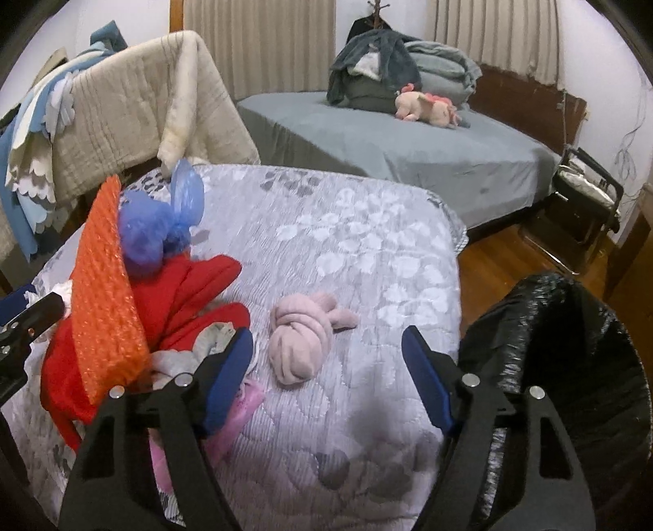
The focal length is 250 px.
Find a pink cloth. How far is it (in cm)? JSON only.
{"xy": [305, 323], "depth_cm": 14.3}
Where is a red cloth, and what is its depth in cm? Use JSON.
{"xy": [168, 299], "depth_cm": 12.1}
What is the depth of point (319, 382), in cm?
14.4
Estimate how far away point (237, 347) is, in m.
0.096
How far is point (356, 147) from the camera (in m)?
0.590
